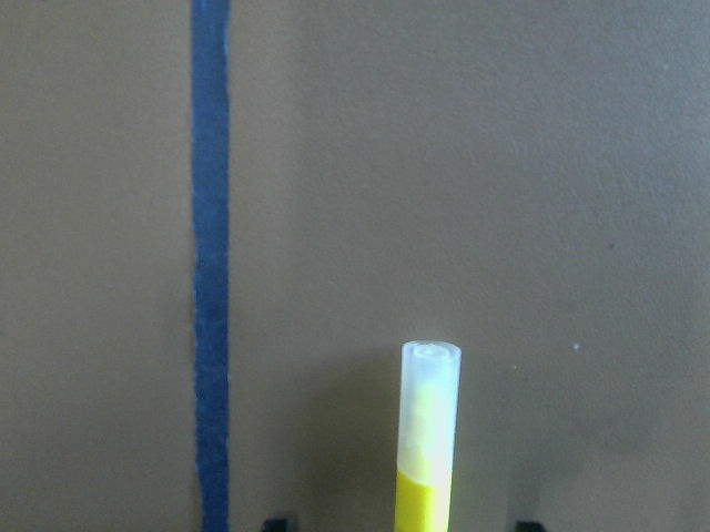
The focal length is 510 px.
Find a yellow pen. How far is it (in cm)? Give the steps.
Position in the image: (429, 362)
Endpoints: (398, 435), (452, 438)
Apparent span = √((452 - 398)² + (438 - 435)²) = 54 px
Real span ≈ 1.5 cm
Distance = focal length · real span / apparent span = 510 · 1.5 / 54 = 14.2 cm
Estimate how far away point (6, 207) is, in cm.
14.1
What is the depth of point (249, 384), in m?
0.15
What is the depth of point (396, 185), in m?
0.14
